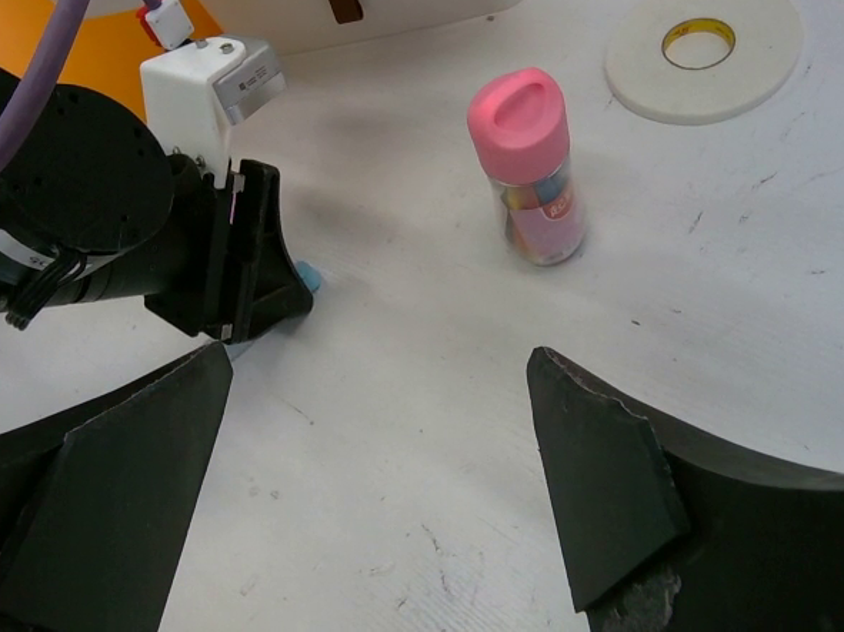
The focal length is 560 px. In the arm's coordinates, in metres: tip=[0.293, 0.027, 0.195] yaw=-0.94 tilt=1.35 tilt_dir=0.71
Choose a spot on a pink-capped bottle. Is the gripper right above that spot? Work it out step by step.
Pink-capped bottle: at (517, 117)
Going straight down, the gripper lands at: (499, 465)
Offset right in the image ≈ 0.039 m
Offset up in the image ≈ 0.119 m
Image right, in the arm's axes = (cos(yaw), sin(yaw)) = (cos(-0.94), sin(-0.94)) = (0.590, -0.808)
Image up, in the arm's axes = (-sin(yaw), cos(yaw)) = (0.808, 0.590)
Move = offset right · image right + offset up · image up = 0.039 · (0.590, -0.808) + 0.119 · (0.808, 0.590) = (0.119, 0.039) m
Target = tip + move = (0.293, 0.027) + (0.119, 0.039) = (0.412, 0.066) m
Length of the move = √(0.119² + 0.039²) = 0.125 m
Lined up (within 0.02 m)? 0.125 ≥ 0.02, so no
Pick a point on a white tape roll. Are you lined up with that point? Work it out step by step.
White tape roll: at (751, 19)
Going straight down, the gripper lands at: (499, 465)
Offset right in the image ≈ 0.178 m
Offset up in the image ≈ 0.255 m
Image right, in the arm's axes = (cos(yaw), sin(yaw)) = (cos(-0.94), sin(-0.94)) = (0.590, -0.808)
Image up, in the arm's axes = (-sin(yaw), cos(yaw)) = (0.808, 0.590)
Move = offset right · image right + offset up · image up = 0.178 · (0.590, -0.808) + 0.255 · (0.808, 0.590) = (0.311, 0.007) m
Target = tip + move = (0.293, 0.027) + (0.311, 0.007) = (0.604, 0.034) m
Length of the move = √(0.311² + 0.007²) = 0.311 m
Lined up (within 0.02 m)? 0.311 ≥ 0.02, so no
